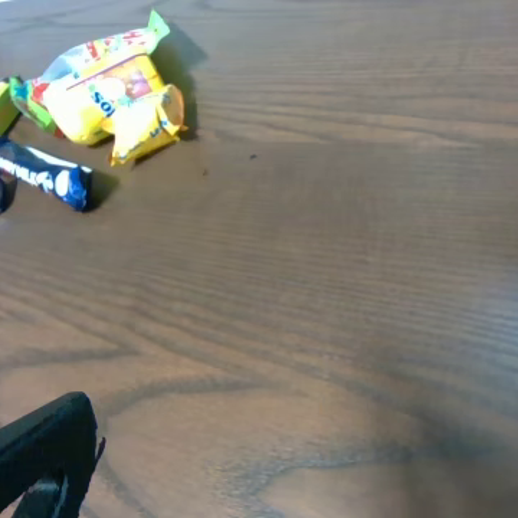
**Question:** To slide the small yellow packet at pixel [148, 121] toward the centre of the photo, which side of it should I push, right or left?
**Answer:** left

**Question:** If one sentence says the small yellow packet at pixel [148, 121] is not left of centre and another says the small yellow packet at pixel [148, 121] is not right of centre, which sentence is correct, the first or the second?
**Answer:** the second

